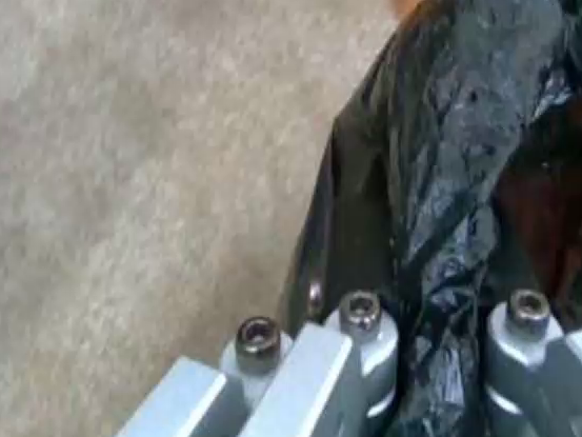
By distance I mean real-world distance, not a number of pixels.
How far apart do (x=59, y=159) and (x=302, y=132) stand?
20.2 centimetres

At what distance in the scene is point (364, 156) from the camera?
12.5 cm

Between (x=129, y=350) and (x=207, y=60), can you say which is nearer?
(x=129, y=350)

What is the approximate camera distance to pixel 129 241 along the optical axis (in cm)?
39.0

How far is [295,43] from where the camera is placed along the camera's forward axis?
1.689ft

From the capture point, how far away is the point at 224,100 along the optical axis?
18.12 inches

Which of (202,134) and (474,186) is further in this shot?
(202,134)

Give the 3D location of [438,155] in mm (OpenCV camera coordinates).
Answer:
(30, -9, 100)

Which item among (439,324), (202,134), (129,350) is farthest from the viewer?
(202,134)

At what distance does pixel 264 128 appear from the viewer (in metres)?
0.47

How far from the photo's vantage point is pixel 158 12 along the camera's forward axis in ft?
1.50

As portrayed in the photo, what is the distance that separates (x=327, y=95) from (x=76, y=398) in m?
0.30

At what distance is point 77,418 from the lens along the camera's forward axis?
0.34 meters

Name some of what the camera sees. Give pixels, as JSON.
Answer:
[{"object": "black bag", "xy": [448, 400]}]

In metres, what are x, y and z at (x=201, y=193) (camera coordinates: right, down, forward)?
(-0.070, -0.016, 0.425)

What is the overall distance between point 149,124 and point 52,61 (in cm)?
7.6

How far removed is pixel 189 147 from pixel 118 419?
0.16 m

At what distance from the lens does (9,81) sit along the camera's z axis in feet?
1.27
